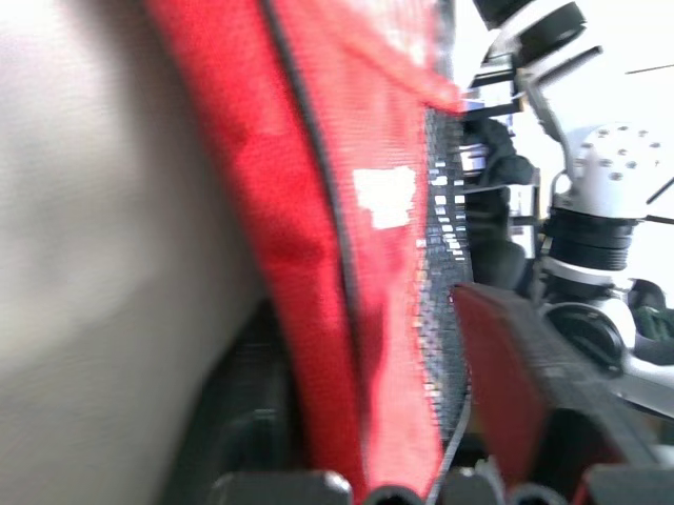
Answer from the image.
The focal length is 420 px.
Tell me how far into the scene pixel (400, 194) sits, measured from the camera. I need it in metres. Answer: About 0.129 m.
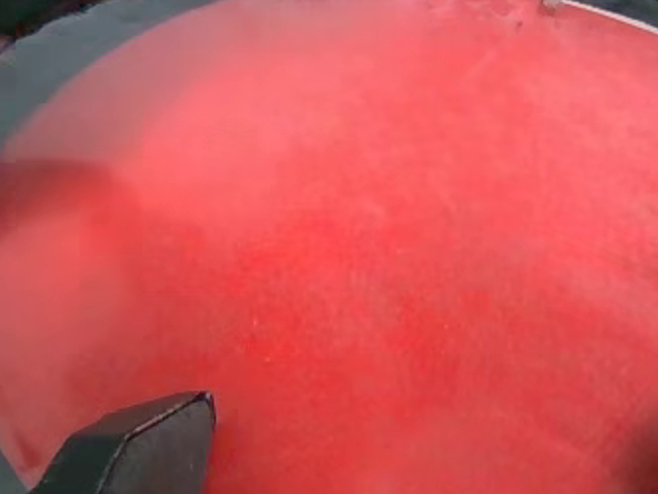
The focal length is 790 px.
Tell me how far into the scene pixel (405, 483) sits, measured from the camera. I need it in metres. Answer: About 0.102 m.
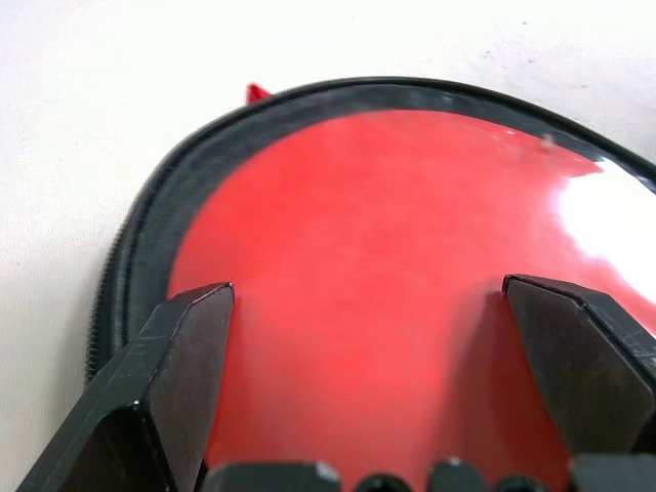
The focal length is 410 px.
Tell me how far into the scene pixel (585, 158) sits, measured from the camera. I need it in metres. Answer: About 0.147 m.
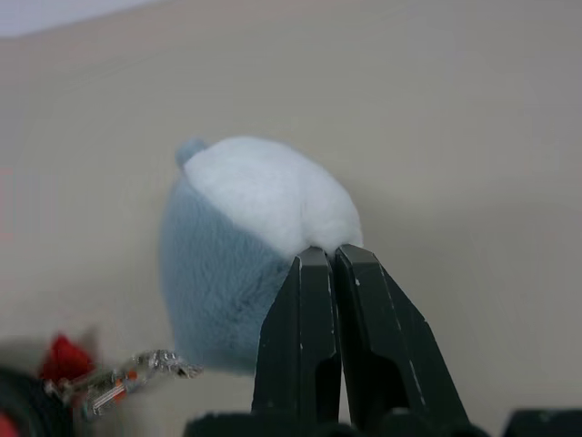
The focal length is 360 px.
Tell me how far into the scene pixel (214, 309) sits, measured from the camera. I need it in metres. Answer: About 0.105 m.
